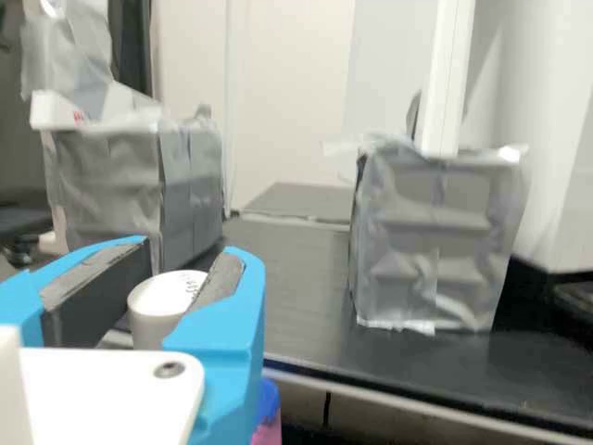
Operator: Please identify which of pixel (256, 17) and pixel (330, 292) is nearest the camera. Answer in a sentence.
Robot: Pixel (330, 292) sits closer.
Operator: What's the distance to pixel (390, 351) from the camera position? Tell me briefly.
Robot: 23.5 cm or so.
Operator: Give the depth of pixel (575, 180) relative to the camera. Answer in a sentence.
Robot: The camera is 24.2 cm from pixel (575, 180).
